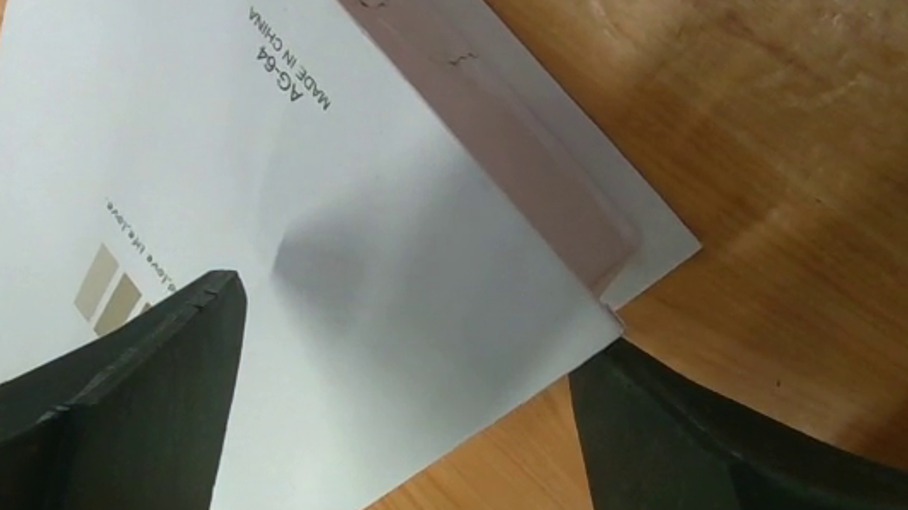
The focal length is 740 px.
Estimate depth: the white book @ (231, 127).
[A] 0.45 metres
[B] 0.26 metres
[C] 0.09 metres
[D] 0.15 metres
[D] 0.15 metres
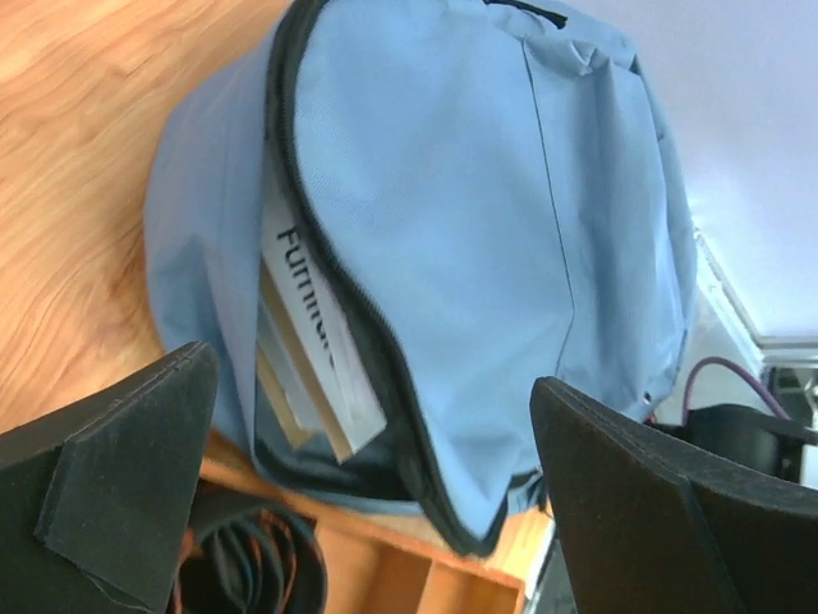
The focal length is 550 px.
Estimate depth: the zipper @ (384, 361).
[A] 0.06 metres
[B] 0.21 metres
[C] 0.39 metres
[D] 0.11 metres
[B] 0.21 metres
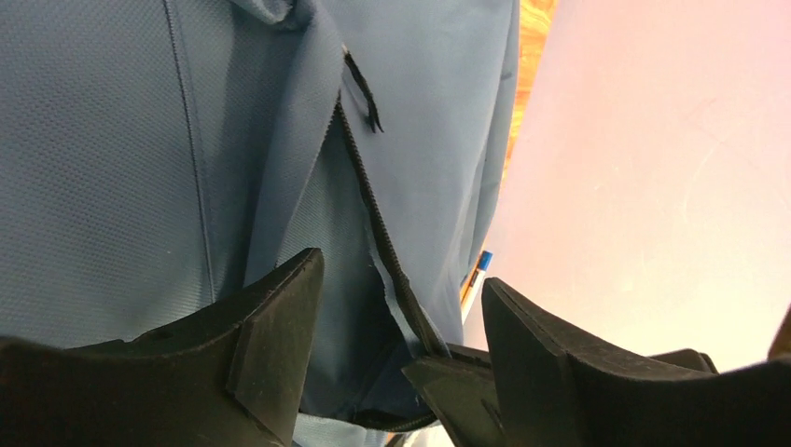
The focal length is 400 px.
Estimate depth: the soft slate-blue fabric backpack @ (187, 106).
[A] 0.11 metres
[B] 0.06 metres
[A] 0.11 metres
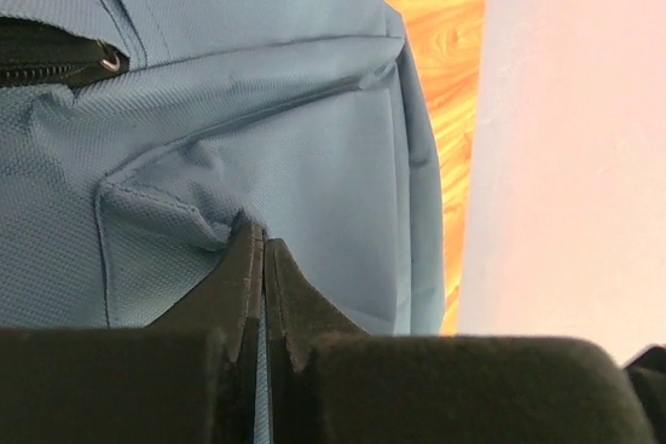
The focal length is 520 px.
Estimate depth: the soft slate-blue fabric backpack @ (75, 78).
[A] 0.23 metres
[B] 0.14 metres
[B] 0.14 metres
